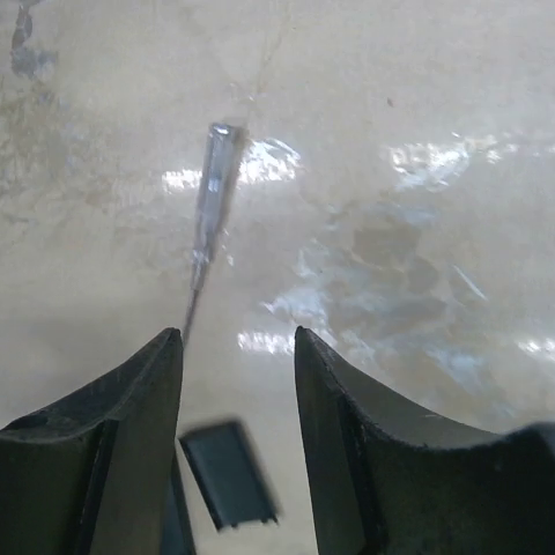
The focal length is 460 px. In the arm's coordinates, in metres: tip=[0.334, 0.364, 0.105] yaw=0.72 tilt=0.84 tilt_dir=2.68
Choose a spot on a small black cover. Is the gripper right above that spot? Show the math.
Small black cover: at (216, 450)
Spot straight below the gripper: (305, 301)
Error right in the image ≈ -0.049 m
Error up in the image ≈ -0.088 m
Image right, in the arm's axes = (cos(yaw), sin(yaw)) = (cos(0.72), sin(0.72)) = (0.752, 0.659)
Image up, in the arm's axes = (-sin(yaw), cos(yaw)) = (-0.659, 0.752)
Move = error right · image right + error up · image up = -0.049 · (0.752, 0.659) + (-0.088) · (-0.659, 0.752) = (0.021, -0.098) m
Target = tip + move = (0.334, 0.364) + (0.021, -0.098) = (0.355, 0.266) m
Length of the move = √(0.021² + (-0.098)²) = 0.100 m
Lined up (within 0.02 m)? 0.100 ≥ 0.02, so no
